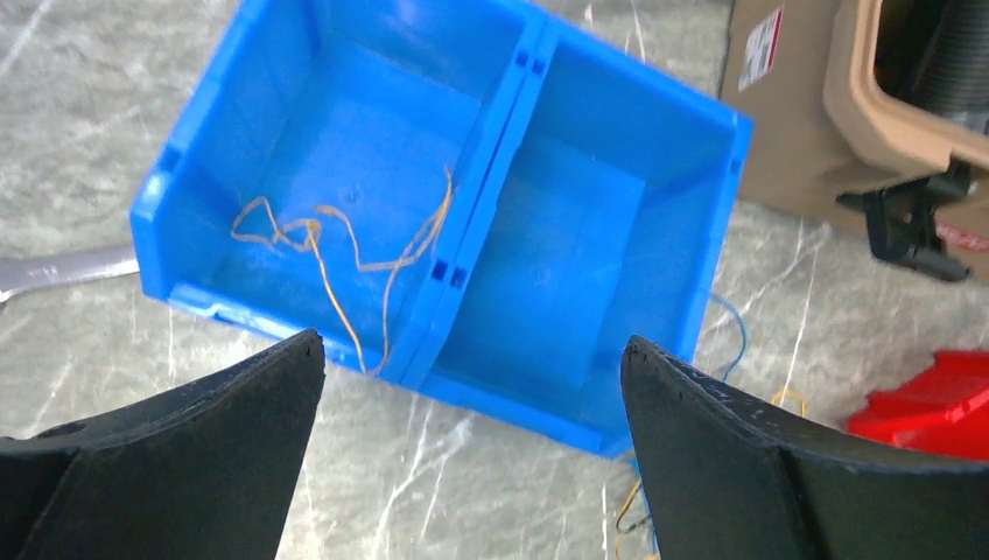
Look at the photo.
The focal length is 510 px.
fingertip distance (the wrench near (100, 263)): 317 millimeters
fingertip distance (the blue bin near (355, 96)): 294 millimeters
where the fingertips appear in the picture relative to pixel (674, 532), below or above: above
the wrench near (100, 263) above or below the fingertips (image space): above
